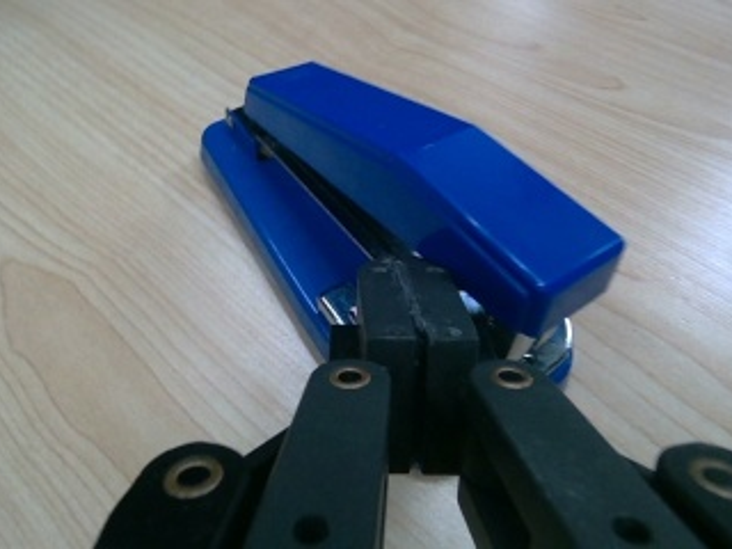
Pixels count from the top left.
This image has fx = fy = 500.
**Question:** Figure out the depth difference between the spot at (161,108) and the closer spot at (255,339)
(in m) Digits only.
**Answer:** 0.058

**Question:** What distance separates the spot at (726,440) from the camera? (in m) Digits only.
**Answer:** 0.126

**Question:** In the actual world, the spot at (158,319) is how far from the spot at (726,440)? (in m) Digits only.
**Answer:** 0.154

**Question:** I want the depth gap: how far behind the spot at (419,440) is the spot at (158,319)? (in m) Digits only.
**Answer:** 0.059

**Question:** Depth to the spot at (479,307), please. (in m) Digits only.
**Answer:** 0.090

